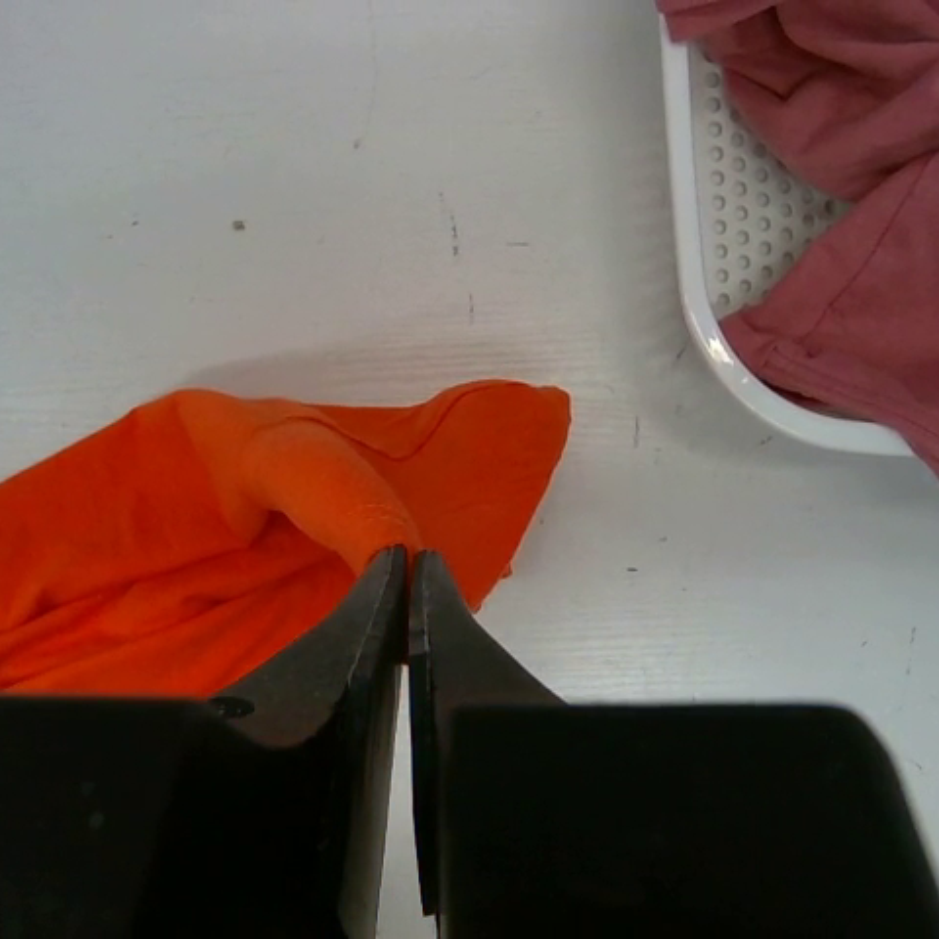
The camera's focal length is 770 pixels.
(1) The pink cloth @ 918,321 sideways from the fingers: how far? Use inches.
Solution: Right 8.4 inches.
(2) remaining end effector advance to the pink cloth @ 918,321? Use inches.
Solution: Around 7.3 inches.
